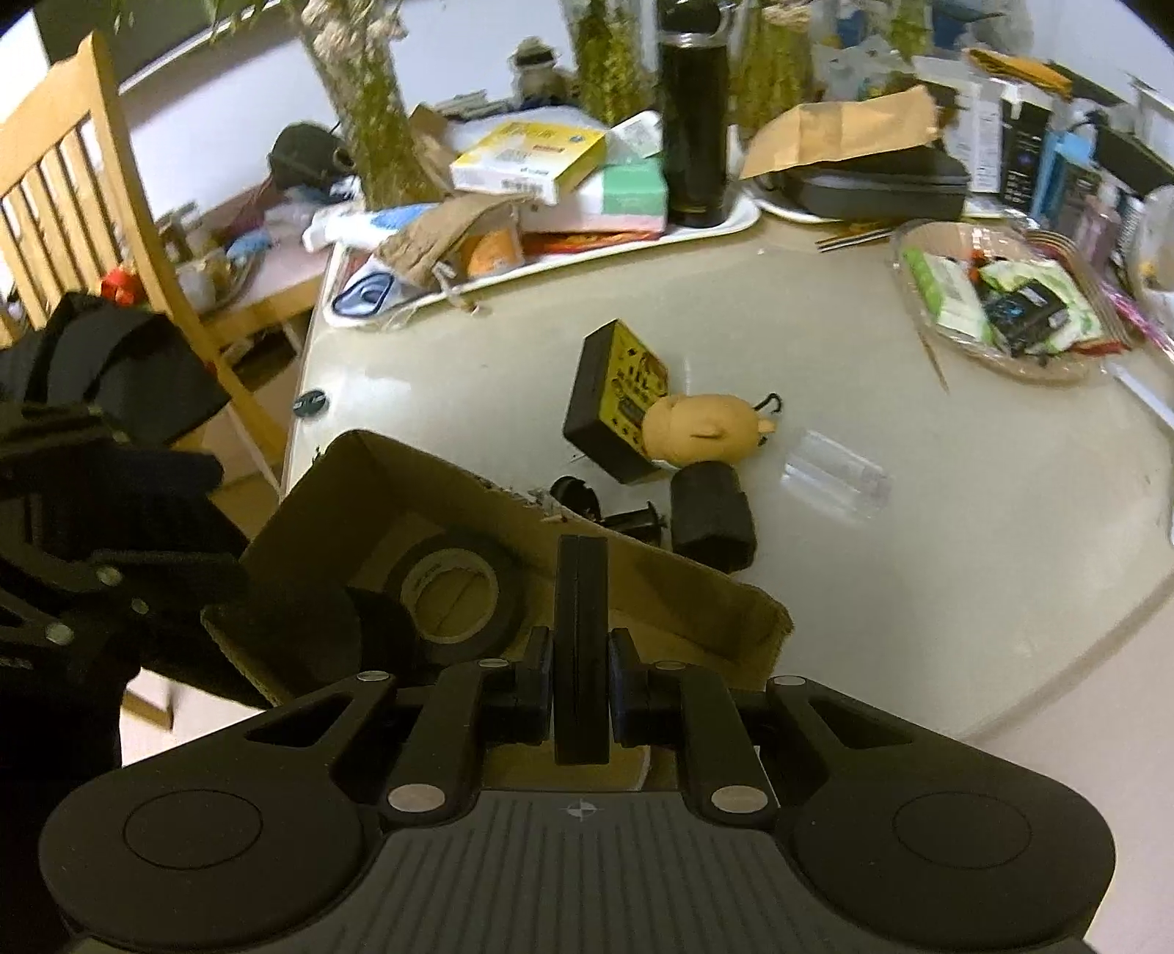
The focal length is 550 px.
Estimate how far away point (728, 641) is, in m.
0.235
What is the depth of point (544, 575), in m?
0.285
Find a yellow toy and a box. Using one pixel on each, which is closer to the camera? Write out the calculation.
Yellow toy: at (698, 428), depth ≈ 27.0 cm
Box: at (540, 160), depth ≈ 40.7 cm
Depths: 27.0 < 40.7
Closer to the camera: yellow toy
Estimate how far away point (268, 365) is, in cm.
83.2
